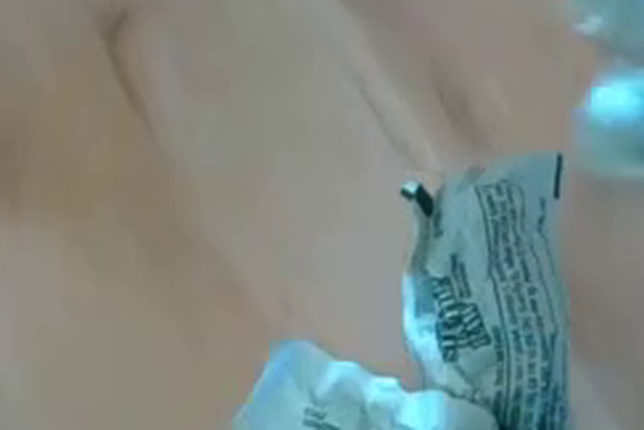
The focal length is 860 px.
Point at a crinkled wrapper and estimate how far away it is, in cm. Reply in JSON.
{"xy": [468, 370], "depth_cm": 11.7}
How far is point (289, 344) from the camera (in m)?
0.153
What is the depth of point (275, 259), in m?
0.160
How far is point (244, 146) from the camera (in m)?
0.166
